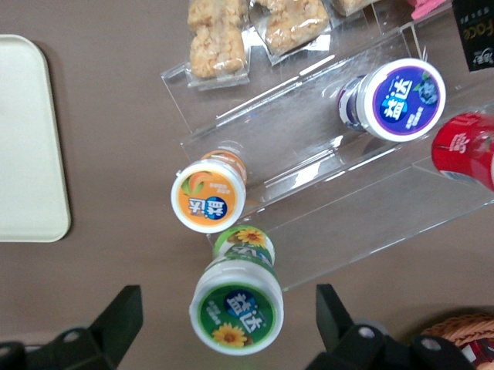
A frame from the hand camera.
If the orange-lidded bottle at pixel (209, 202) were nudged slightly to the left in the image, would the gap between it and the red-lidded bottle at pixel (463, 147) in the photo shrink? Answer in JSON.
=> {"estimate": "no"}
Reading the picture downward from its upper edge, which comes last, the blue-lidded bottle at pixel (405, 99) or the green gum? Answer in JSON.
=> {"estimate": "the green gum"}
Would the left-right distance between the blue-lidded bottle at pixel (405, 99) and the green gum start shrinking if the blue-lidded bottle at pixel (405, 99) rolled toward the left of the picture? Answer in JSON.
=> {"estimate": "yes"}
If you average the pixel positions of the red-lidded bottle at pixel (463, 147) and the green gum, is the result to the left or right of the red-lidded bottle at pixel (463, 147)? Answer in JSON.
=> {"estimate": "left"}
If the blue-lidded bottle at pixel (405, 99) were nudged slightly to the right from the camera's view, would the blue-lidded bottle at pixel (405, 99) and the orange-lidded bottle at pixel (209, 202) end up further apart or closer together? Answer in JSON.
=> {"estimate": "further apart"}
